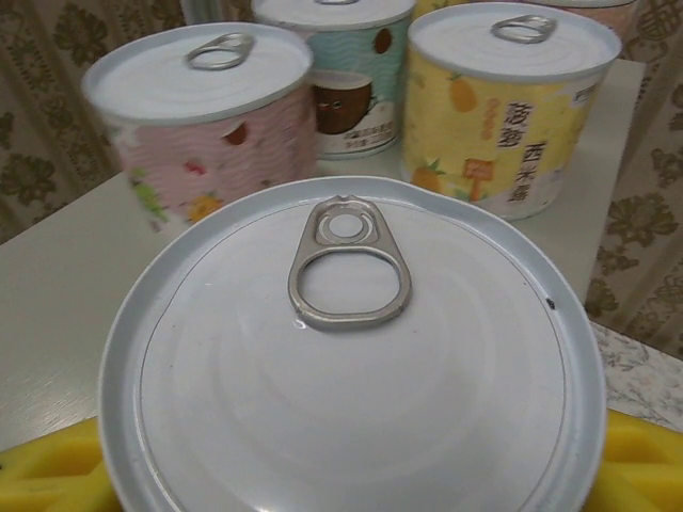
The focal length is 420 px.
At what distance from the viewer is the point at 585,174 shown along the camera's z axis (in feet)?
0.644

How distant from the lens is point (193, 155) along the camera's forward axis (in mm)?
127

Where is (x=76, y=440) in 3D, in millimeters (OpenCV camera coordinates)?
(-45, 31, 69)

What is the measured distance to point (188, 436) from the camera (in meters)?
0.054

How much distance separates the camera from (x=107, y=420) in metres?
0.056

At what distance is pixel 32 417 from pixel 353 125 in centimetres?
16.4

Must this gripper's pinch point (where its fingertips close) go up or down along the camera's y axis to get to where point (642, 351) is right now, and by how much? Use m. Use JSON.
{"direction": "down", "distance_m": 0.086}

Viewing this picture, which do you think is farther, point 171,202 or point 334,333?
point 171,202

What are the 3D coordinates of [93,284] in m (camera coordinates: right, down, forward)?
(-0.094, 0.011, 0.155)

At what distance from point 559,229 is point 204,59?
15.3 centimetres

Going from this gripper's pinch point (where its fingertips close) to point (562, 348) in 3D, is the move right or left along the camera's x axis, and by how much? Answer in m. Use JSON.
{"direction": "right", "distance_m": 0.031}

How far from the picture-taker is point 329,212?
0.277 ft

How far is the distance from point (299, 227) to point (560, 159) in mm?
126

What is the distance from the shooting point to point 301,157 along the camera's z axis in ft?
0.495

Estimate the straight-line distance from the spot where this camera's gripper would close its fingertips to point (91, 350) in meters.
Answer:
0.094

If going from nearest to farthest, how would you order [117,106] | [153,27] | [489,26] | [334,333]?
[334,333]
[117,106]
[489,26]
[153,27]

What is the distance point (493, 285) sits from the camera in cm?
7.0

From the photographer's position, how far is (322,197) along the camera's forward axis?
0.291 ft

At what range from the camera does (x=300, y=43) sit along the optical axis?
5.92 inches

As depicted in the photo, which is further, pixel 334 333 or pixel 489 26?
pixel 489 26

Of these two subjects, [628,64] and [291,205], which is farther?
[628,64]

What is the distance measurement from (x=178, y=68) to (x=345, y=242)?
108mm

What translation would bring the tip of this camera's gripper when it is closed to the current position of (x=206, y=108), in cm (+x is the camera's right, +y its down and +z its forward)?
(-4.2, -7.9, 2.8)

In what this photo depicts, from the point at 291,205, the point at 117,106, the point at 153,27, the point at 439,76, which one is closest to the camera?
the point at 291,205

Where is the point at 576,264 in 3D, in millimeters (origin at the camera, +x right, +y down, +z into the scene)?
(88, 3, 157)

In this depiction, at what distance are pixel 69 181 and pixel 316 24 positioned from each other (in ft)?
1.821

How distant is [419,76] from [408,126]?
2.5 cm
